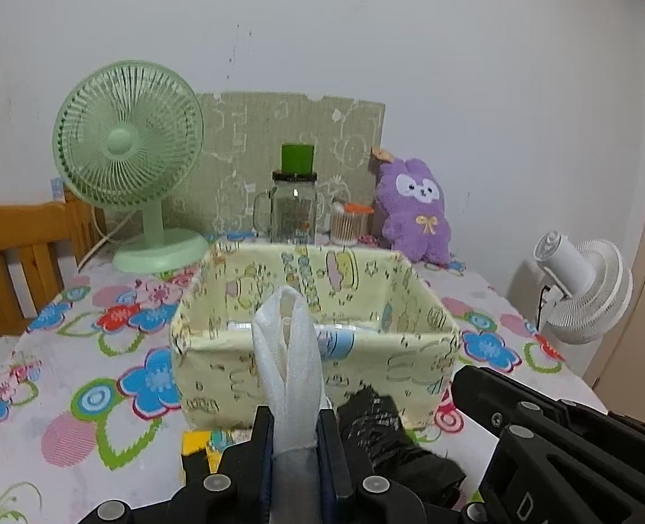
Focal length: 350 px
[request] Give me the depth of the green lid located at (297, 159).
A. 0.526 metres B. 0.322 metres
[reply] A
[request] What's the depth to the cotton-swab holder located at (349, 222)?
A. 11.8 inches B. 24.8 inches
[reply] B
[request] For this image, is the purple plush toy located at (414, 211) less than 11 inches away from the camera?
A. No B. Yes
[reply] A
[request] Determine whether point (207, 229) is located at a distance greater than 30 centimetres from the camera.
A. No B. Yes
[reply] B
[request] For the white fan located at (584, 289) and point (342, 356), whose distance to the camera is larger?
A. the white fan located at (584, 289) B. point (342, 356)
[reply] A
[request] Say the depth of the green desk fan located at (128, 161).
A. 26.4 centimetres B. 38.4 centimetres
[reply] B
